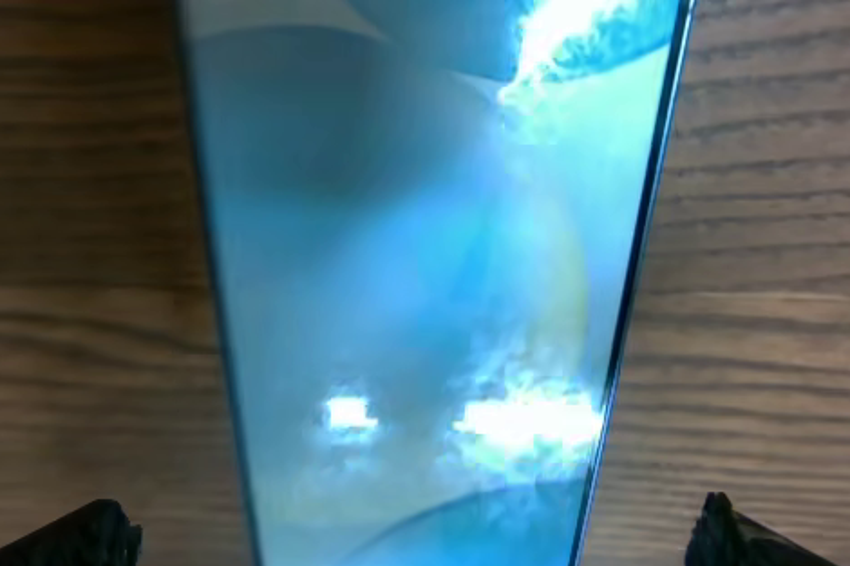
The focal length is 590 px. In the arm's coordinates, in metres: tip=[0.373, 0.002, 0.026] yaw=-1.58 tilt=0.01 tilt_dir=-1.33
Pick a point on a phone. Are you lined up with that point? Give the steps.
Phone: at (431, 132)
Going straight down, the gripper lands at: (414, 440)
Gap right in the picture ≈ 0.002 m
Gap up in the picture ≈ 0.059 m
Picture right, in the arm's axes = (cos(yaw), sin(yaw)) = (cos(-1.58), sin(-1.58)) = (-0.009, -1.000)
Picture up, in the arm's axes = (-sin(yaw), cos(yaw)) = (1.000, -0.009)
Move = gap right × picture right + gap up × picture up = 0.002 × (-0.009, -1.000) + 0.059 × (1.000, -0.009) = (0.059, -0.003) m
New position = tip + move = (0.373, 0.002) + (0.059, -0.003) = (0.432, -0.001) m
Distance to move = √(0.059² + (-0.003)²) = 0.059 m
Lined up (within 0.02 m)? 0.059 ≥ 0.02, so no
